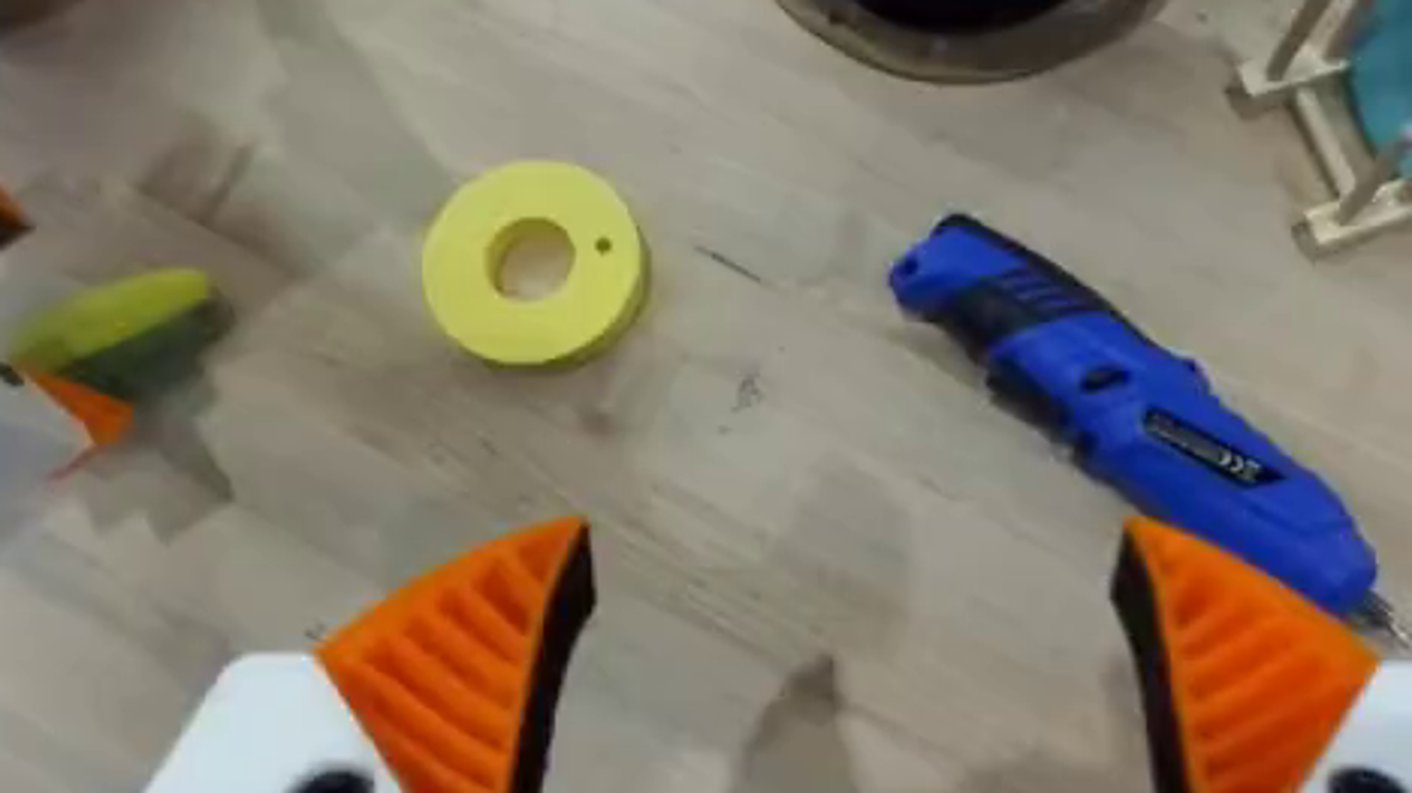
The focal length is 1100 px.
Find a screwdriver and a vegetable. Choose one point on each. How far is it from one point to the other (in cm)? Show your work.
Screwdriver: at (1135, 429), depth ≈ 38.9 cm
Vegetable: at (122, 321), depth ≈ 43.2 cm
Difference in the image plane ≈ 38.7 cm
Depth difference = 43.2 − 38.9 = 4.3 cm
Distance = √(difference in the image plane² + depth difference²) = √(38.7² + 4.3²) = 38.9 cm
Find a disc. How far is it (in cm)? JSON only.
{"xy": [535, 257], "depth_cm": 45.7}
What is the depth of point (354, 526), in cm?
43.7
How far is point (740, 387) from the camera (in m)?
0.442
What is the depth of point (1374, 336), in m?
0.435
